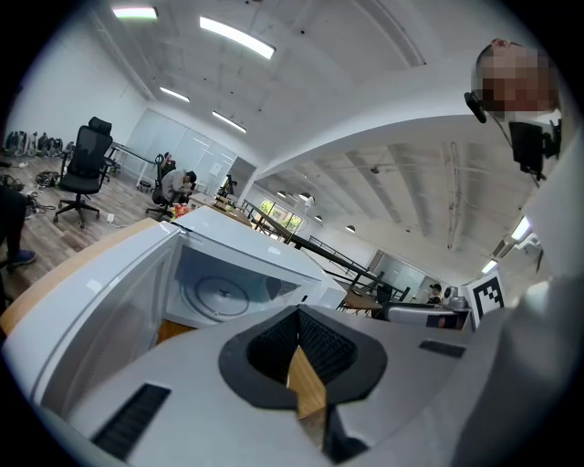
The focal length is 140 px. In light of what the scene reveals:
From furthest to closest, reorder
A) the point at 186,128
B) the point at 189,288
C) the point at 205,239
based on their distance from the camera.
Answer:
1. the point at 186,128
2. the point at 189,288
3. the point at 205,239

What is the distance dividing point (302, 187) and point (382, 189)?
3.236m

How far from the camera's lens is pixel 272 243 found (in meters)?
0.448

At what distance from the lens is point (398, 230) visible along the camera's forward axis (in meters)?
4.859

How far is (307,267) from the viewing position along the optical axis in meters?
0.391

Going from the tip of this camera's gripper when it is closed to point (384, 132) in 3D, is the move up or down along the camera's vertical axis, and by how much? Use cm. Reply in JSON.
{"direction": "up", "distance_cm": 91.0}

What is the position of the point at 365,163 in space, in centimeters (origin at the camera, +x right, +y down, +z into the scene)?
(184.5, -187.7, 310.1)

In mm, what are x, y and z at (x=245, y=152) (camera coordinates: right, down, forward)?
(-1776, -3076, 4480)

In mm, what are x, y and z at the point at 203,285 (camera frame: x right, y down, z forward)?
(-280, 153, 371)

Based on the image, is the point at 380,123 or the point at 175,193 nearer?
the point at 380,123

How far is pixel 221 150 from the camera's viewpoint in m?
4.073

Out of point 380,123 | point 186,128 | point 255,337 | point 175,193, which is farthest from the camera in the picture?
point 186,128

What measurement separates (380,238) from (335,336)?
20.226ft

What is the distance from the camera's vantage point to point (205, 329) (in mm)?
62

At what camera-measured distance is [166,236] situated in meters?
0.136

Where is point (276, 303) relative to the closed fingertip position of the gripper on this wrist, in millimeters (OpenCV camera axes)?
(-61, 154, 288)

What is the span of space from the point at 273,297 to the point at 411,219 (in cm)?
527.3

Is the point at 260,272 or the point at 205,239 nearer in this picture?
the point at 205,239

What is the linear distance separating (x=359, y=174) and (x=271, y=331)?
4418 mm

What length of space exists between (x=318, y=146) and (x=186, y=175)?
223.5 centimetres

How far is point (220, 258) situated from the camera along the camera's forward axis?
23.1cm

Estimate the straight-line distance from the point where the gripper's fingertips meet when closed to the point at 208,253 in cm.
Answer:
19.5

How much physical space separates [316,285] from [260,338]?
0.998ft

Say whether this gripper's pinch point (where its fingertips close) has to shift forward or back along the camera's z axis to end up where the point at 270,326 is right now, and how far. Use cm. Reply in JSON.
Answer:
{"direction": "back", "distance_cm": 3.7}

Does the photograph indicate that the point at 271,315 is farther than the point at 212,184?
No

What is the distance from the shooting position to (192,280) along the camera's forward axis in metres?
0.350

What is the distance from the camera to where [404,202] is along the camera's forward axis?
3.332 m
